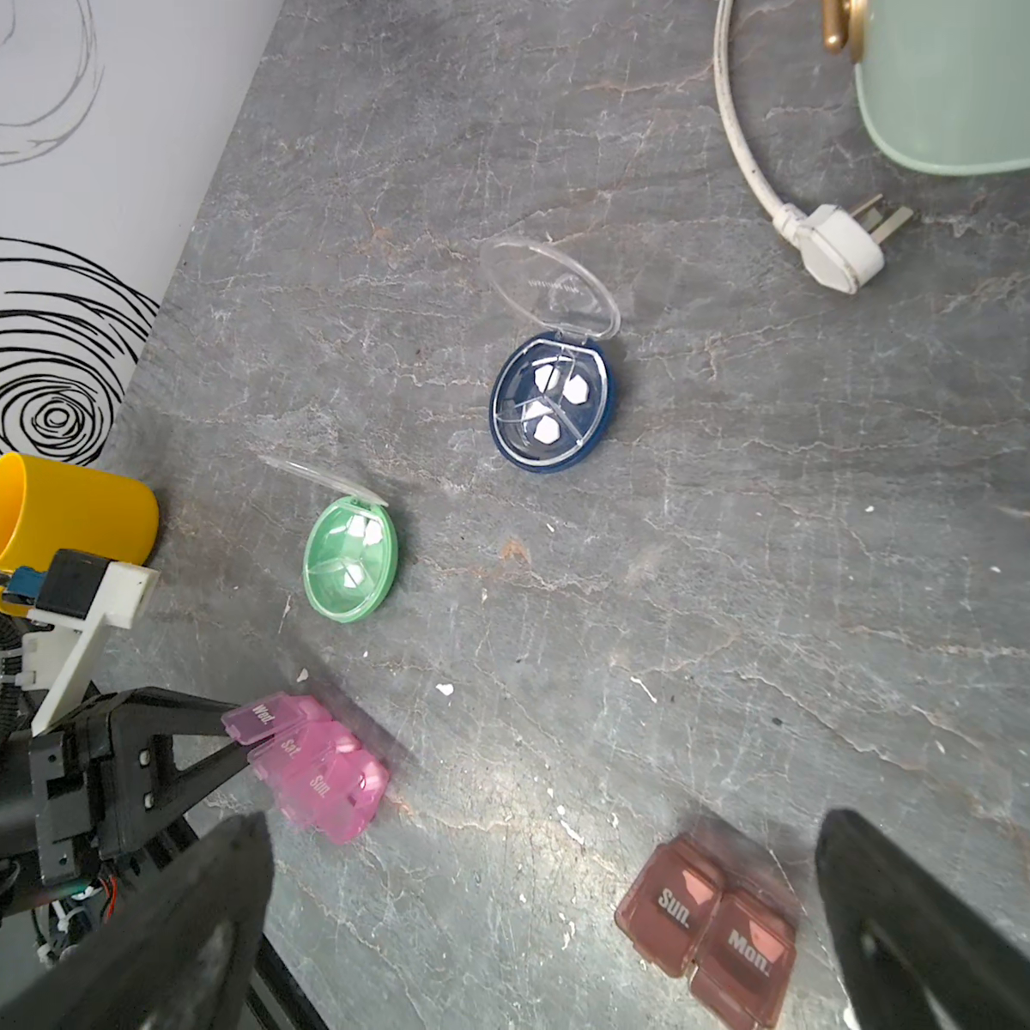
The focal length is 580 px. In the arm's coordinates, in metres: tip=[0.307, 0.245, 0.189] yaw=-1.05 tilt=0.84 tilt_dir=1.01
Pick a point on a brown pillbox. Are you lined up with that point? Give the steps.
Brown pillbox: pixel (721, 932)
Going straight down, the gripper lands at: (737, 737)
Offset right in the image ≈ -0.004 m
Offset up in the image ≈ -0.060 m
Image right, in the arm's axes = (cos(yaw), sin(yaw)) = (cos(-1.05), sin(-1.05)) = (0.498, -0.867)
Image up, in the arm's axes = (-sin(yaw), cos(yaw)) = (0.867, 0.498)
Move = offset right × image right + offset up × image up = -0.004 × (0.498, -0.867) + (-0.060) × (0.867, 0.498) = (-0.054, -0.026) m
Target = tip + move = (0.307, 0.245) + (-0.054, -0.026) = (0.253, 0.219) m
Length of the move = √((-0.054)² + (-0.026)²) = 0.060 m
Lined up (within 0.02 m)? 0.060 ≥ 0.02, so no
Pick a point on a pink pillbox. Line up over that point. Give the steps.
Pink pillbox: pixel (317, 772)
Going straight down, the gripper lands at: (737, 737)
Offset right in the image ≈ -0.233 m
Offset up in the image ≈ -0.029 m
Image right, in the arm's axes = (cos(yaw), sin(yaw)) = (cos(-1.05), sin(-1.05)) = (0.498, -0.867)
Image up, in the arm's axes = (-sin(yaw), cos(yaw)) = (0.867, 0.498)
Move = offset right × image right + offset up × image up = -0.233 × (0.498, -0.867) + (-0.029) × (0.867, 0.498) = (-0.141, 0.188) m
Target = tip + move = (0.307, 0.245) + (-0.141, 0.188) = (0.166, 0.433) m
Length of the move = √((-0.141)² + 0.188²) = 0.235 m
Lined up before the move (within 0.02 m)? 0.235 ≥ 0.02, so no
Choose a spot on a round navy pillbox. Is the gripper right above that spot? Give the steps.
Round navy pillbox: pixel (552, 401)
Going straight down, the gripper lands at: (737, 737)
Offset right in the image ≈ -0.082 m
Offset up in the image ≈ 0.157 m
Image right, in the arm's axes = (cos(yaw), sin(yaw)) = (cos(-1.05), sin(-1.05)) = (0.498, -0.867)
Image up, in the arm's axes = (-sin(yaw), cos(yaw)) = (0.867, 0.498)
Move = offset right × image right + offset up × image up = -0.082 × (0.498, -0.867) + 0.157 × (0.867, 0.498) = (0.095, 0.149) m
Target = tip + move = (0.307, 0.245) + (0.095, 0.149) = (0.402, 0.394) m
Length of the move = √(0.095² + 0.149²) = 0.177 m
Lined up (within 0.02 m)? 0.177 ≥ 0.02, so no
